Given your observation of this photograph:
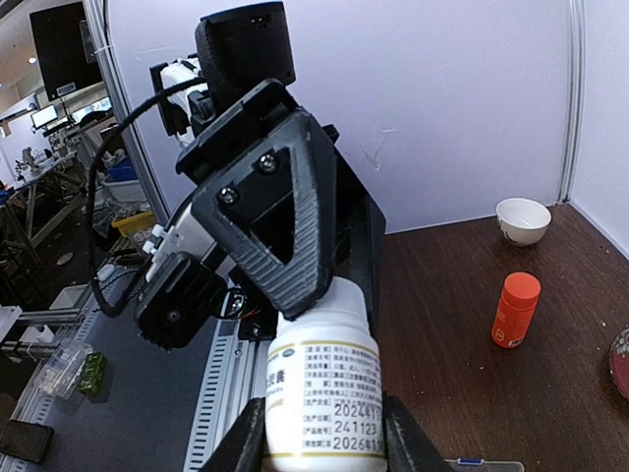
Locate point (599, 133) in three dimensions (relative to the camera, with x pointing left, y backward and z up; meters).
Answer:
(-0.633, -0.543, 0.226)

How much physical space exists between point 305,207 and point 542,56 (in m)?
0.777

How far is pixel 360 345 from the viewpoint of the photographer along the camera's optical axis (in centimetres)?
8.4

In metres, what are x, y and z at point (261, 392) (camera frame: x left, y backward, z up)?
(0.082, -0.440, -0.230)

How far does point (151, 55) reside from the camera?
551 millimetres

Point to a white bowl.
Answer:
(522, 218)

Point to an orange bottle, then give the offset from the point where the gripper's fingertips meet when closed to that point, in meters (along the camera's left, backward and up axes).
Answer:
[514,310], offset (-0.254, -0.284, -0.046)

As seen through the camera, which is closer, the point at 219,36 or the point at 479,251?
the point at 219,36

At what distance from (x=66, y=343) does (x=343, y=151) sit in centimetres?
70.8

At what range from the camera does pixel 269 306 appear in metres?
0.571

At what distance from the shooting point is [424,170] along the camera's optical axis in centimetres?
70.4

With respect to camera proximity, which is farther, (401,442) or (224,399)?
(224,399)

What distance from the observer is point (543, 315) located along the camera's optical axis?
1.461ft

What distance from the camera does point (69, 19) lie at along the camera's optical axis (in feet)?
1.688

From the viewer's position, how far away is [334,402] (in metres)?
0.070

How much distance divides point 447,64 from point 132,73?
65.0cm

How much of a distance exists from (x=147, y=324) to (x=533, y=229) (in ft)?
2.030

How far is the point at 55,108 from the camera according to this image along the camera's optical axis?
2.990 m

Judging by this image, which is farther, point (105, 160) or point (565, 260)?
point (105, 160)
